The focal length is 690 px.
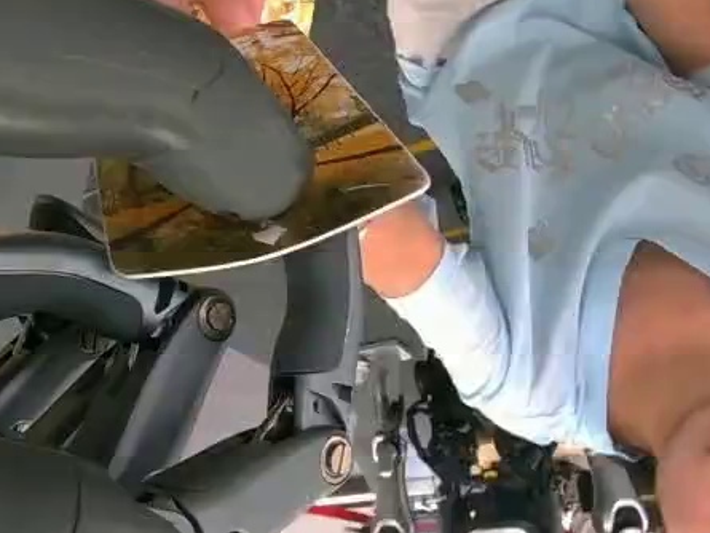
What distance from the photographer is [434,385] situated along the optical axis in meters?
2.112

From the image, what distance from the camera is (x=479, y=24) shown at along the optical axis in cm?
78.6

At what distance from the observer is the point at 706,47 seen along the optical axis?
0.740m

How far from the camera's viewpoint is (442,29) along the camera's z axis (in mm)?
813

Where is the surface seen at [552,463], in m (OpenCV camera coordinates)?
(0.549, 0.553, 1.951)

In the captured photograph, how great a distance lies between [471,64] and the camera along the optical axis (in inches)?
31.25

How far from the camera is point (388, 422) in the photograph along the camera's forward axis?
6.997 ft

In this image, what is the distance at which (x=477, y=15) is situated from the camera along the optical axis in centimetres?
79.3

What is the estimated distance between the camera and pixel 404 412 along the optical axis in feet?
6.992

